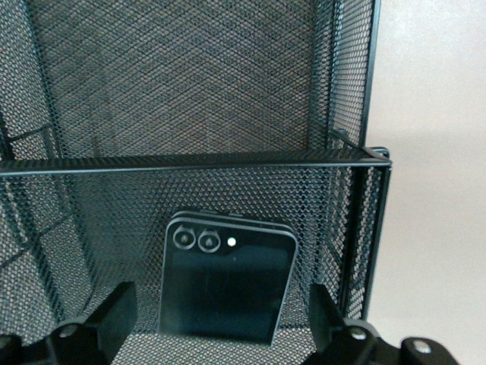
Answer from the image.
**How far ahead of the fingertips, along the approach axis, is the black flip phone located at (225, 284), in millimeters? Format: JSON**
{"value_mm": 10}

